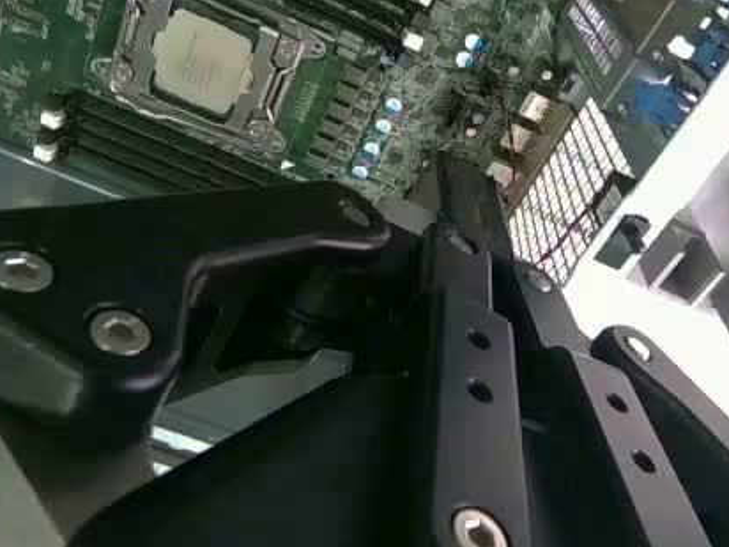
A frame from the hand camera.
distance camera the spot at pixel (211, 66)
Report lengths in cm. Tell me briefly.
Looks like 33.8cm.
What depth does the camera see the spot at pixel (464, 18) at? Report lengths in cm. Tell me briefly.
About 32.1cm.
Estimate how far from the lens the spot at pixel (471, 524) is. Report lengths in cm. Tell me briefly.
Around 6.8cm.
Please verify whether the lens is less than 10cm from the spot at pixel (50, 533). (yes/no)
yes
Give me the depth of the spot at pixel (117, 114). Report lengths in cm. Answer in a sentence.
That's 36.3cm.
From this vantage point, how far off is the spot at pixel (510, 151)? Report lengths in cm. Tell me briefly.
About 34.2cm.
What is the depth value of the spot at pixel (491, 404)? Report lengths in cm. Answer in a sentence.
The camera is 8.5cm from the spot at pixel (491, 404).
